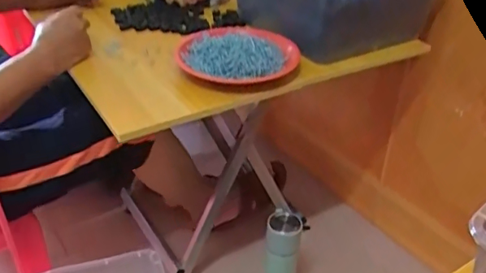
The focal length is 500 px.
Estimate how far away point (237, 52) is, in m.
0.824
